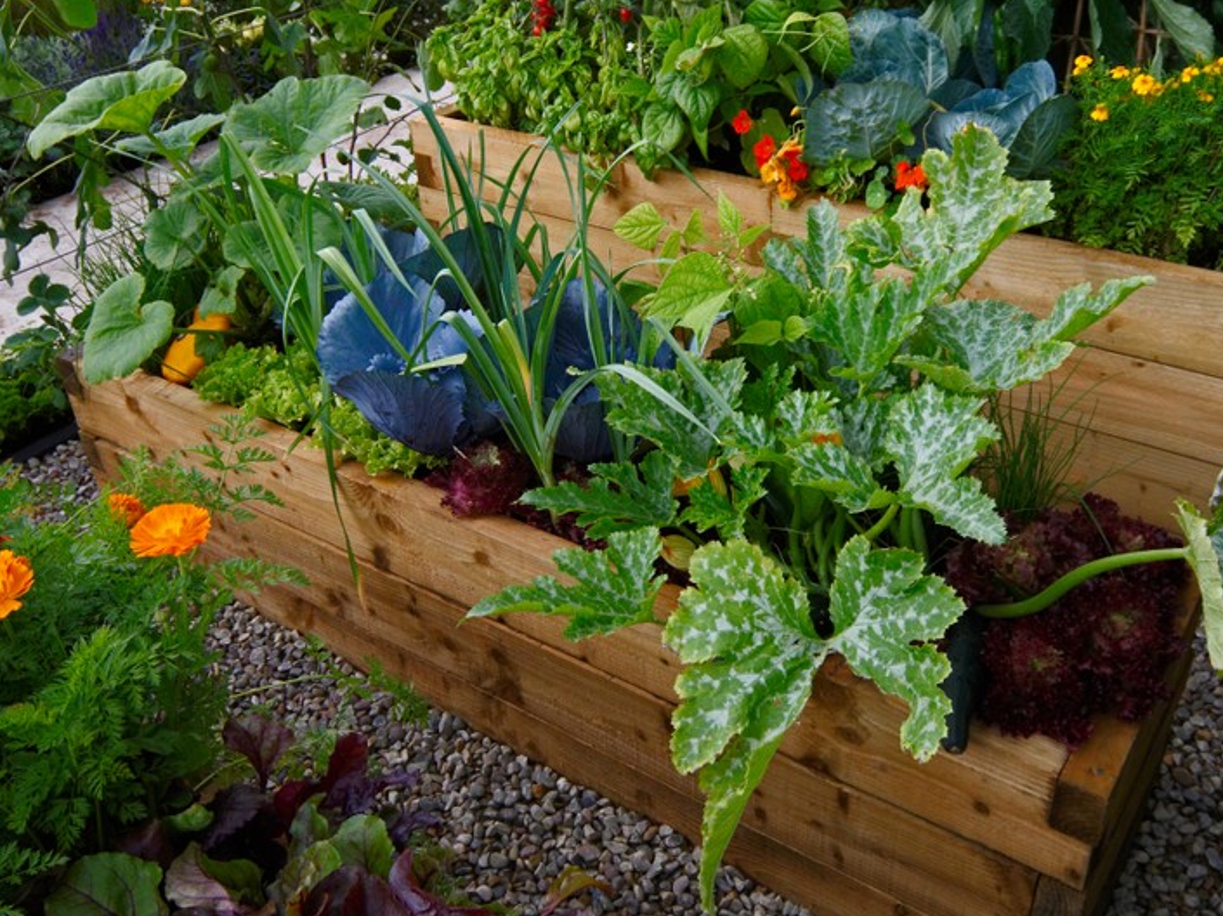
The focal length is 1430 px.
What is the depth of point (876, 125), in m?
2.49
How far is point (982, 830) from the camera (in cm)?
165.8
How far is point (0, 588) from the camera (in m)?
1.42
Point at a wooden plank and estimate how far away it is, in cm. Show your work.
Location: (514, 549)
Edge pixels: (91, 389), (1090, 847)
Size in pixels = sqrt((1090 - 91)^2 + (847 - 389)^2) = 1099 px
Actual size ≈ 145.0 cm
Depth = focal length * actual size / size in pixels = 1430 * 145.0 / 1099 = 188.7 cm
